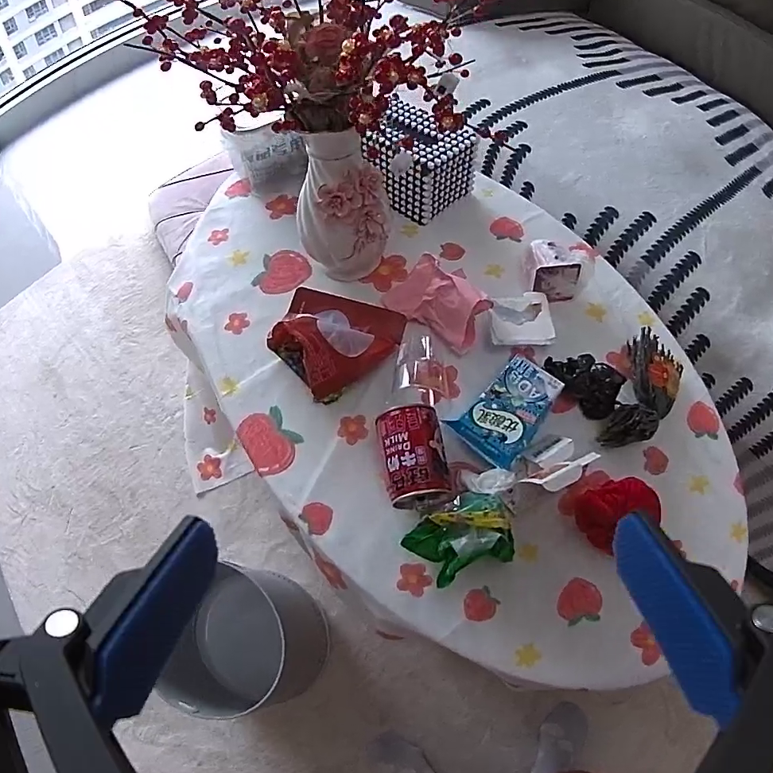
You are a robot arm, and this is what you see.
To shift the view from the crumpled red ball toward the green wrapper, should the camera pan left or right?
left

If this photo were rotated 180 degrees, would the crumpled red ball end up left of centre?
yes

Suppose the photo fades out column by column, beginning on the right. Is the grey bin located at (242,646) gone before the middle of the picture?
no

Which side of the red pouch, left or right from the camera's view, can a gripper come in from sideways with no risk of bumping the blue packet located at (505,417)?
left

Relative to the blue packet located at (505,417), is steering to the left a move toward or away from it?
away from

